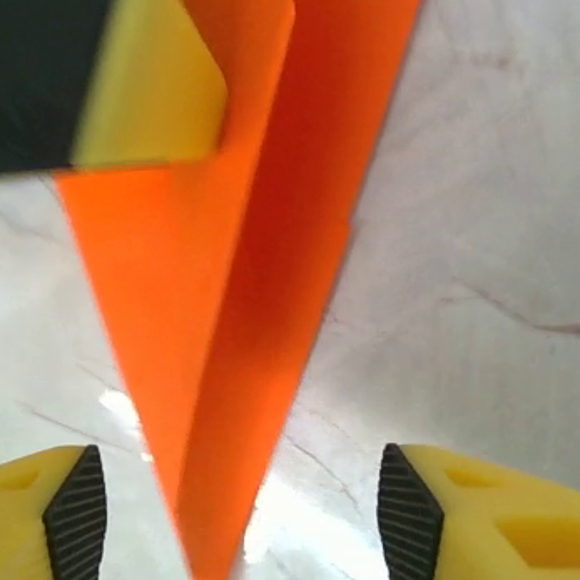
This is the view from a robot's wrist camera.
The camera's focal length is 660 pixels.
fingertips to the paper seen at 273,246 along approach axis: 0.064 metres.
